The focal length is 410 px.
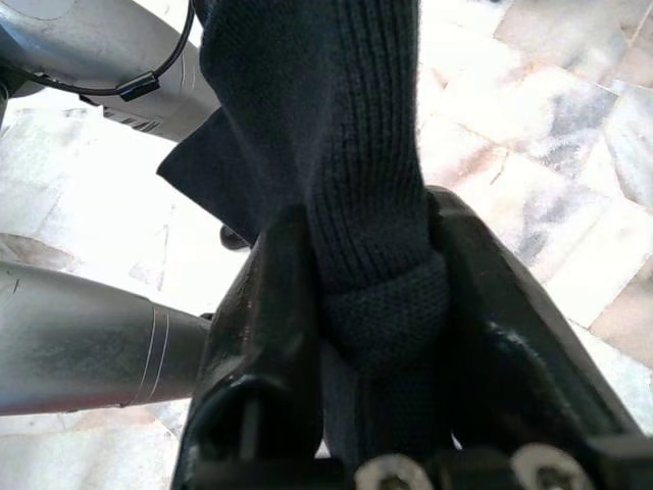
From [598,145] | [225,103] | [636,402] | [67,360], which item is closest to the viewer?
[225,103]

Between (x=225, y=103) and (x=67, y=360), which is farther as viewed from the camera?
(x=67, y=360)

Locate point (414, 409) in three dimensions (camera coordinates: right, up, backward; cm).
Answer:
(1.4, -2.8, -6.7)

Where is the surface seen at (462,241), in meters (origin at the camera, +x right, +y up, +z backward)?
(0.023, 0.000, -0.068)

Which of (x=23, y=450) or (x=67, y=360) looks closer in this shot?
(x=67, y=360)

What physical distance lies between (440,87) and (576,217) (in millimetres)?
435

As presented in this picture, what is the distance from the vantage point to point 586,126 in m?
0.941

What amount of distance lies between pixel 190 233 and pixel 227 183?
0.809m

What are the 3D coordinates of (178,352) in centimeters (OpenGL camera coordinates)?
(-12.2, -9.3, -33.8)

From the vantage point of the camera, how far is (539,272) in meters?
0.843

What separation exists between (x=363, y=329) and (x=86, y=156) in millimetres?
1136

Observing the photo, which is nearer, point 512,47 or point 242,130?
point 242,130

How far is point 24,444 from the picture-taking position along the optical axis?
842 millimetres

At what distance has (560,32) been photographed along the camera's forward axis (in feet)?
3.370

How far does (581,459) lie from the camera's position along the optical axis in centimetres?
6.3

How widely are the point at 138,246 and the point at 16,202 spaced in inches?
13.38

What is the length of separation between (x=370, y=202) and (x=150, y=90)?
29.2cm

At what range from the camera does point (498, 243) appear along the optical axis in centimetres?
7.0

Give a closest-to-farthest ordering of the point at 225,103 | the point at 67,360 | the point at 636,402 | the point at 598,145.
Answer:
1. the point at 225,103
2. the point at 67,360
3. the point at 636,402
4. the point at 598,145

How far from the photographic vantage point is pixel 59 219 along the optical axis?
3.143 feet

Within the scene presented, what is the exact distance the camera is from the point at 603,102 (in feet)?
3.137

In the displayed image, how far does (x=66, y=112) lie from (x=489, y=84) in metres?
1.064

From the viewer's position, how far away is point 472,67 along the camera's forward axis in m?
1.017
